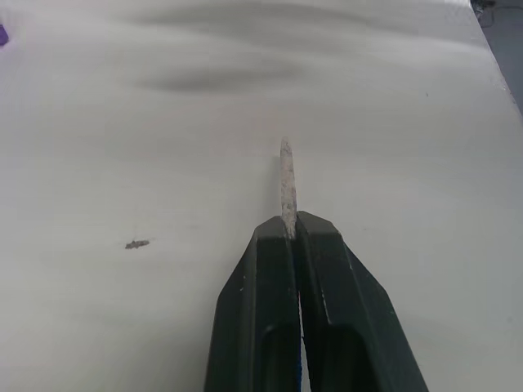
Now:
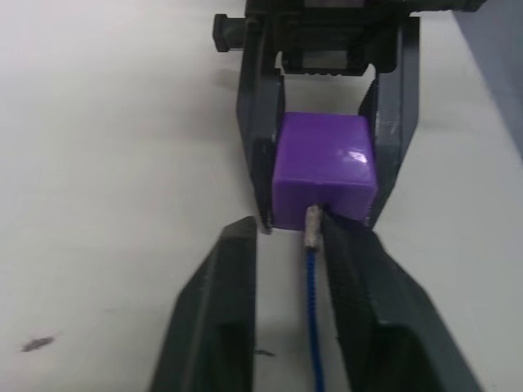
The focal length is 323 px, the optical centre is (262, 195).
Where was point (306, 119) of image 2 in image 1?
moved
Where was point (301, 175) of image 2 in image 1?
moved
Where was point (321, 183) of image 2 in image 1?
moved
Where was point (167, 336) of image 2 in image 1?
on the gripper
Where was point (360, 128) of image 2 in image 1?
moved
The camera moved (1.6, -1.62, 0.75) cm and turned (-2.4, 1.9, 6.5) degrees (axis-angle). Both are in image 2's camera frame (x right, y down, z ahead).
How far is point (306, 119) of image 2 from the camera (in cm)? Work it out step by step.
Same point in image 1: it moved, so can't triangulate
Estimated depth ≈ 10.4 cm
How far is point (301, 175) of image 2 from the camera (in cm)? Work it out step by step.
Same point in image 1: it moved, so can't triangulate
Estimated depth ≈ 9.3 cm
